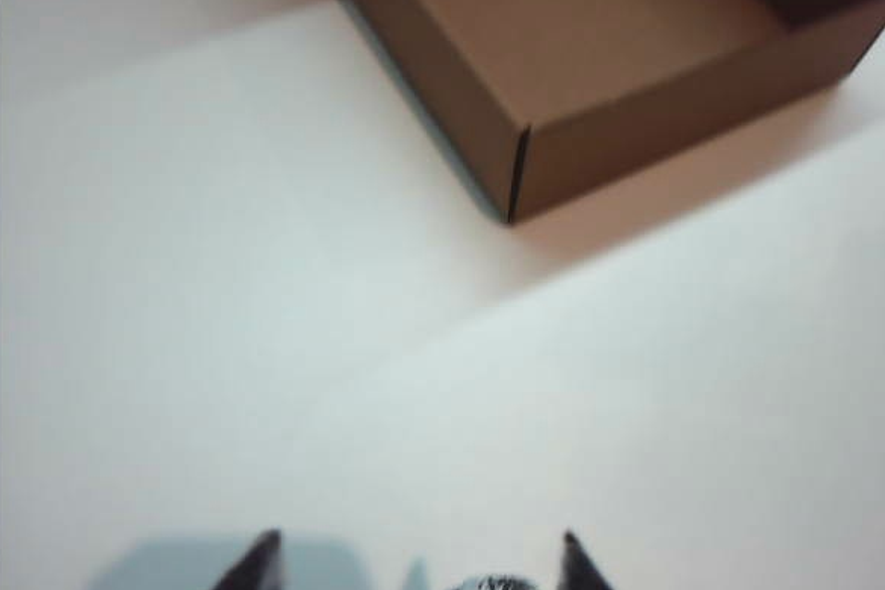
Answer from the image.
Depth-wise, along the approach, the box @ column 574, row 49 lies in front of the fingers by 30.5cm.
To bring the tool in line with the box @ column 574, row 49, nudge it right.
